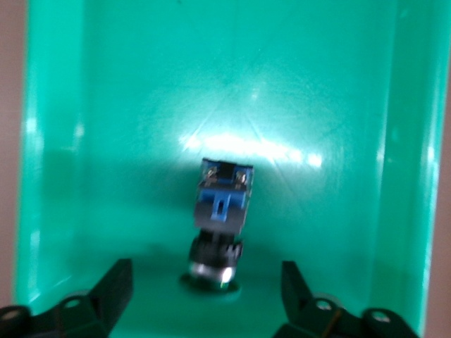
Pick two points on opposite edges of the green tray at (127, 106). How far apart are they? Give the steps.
Physical size ≈ 25.2 cm
Edges: (22, 169), (437, 169)
Size in the image = 437 - 22 = 415 px
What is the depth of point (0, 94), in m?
0.191
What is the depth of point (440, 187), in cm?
18.3
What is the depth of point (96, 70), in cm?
18.9
